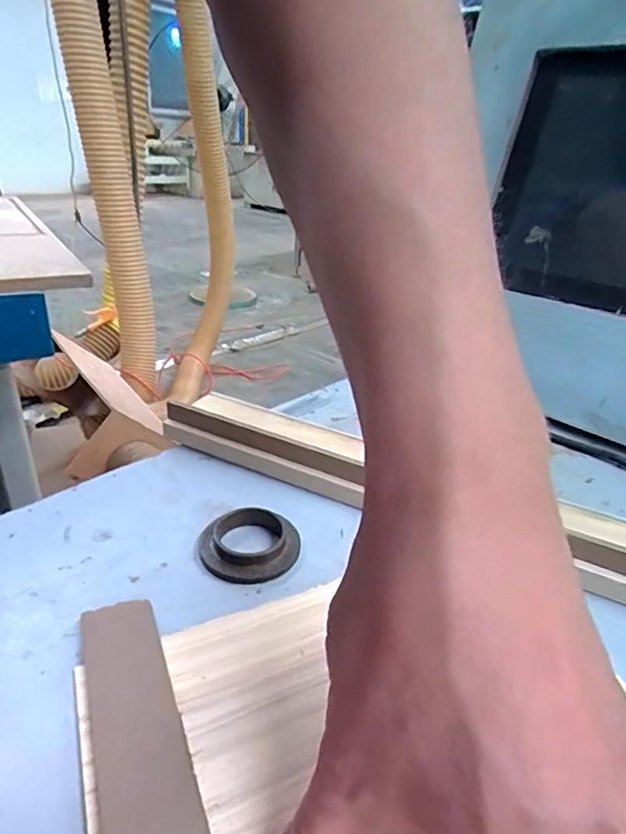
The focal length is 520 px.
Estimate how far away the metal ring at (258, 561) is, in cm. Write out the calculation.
Edges: (197, 545), (301, 545)
True size ≈ 5.7 cm
Size in the image = 301 − 197 = 104 px
Distance from the camera = focal length × true size ÷ size in the image = 520 × 5.7 ÷ 104 = 28.5 cm
